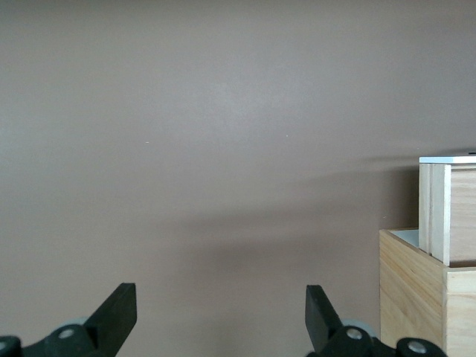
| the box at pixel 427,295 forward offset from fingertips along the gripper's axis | 24.9 centimetres. |
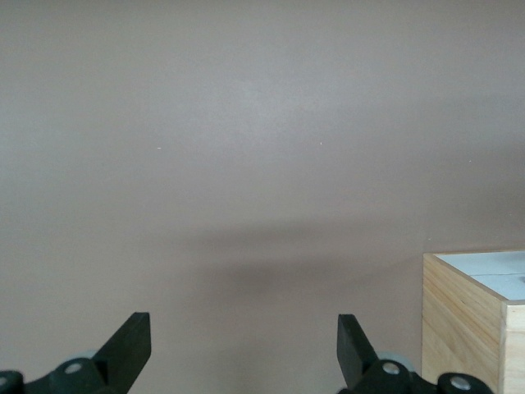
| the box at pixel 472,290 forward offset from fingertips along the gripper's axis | 24.9 centimetres. |
